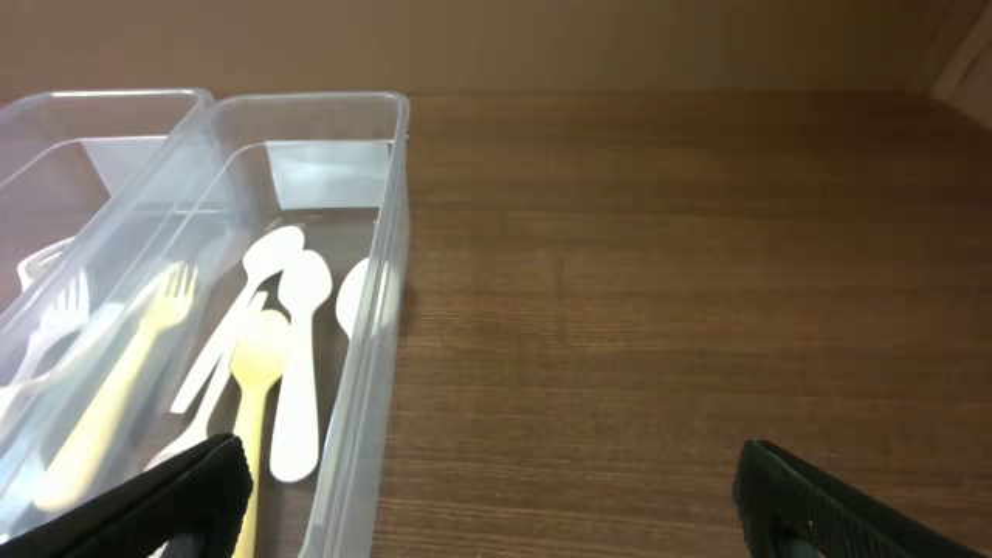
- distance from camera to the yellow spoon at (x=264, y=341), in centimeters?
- 29.2 cm
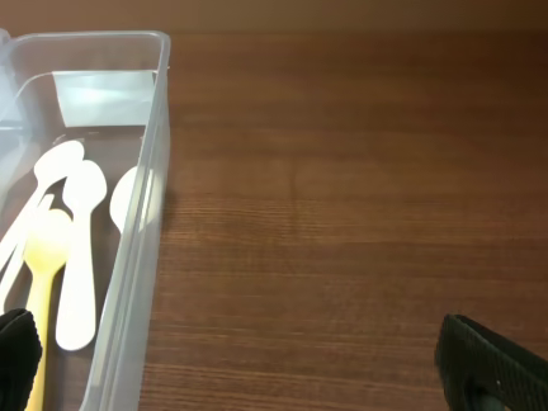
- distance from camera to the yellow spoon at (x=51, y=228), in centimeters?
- 29.6 cm
